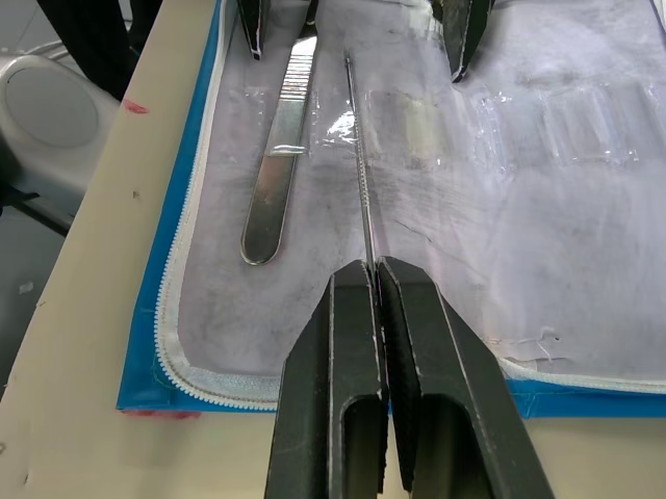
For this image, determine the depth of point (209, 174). Approx. 12.8 centimeters.
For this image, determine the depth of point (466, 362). Approx. 6.2 centimeters.
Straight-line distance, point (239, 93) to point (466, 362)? Approx. 11.9 centimeters.
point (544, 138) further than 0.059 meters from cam Yes.
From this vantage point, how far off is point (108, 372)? Approx. 10.7 centimeters.
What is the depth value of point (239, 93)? Approx. 14.2 centimeters.
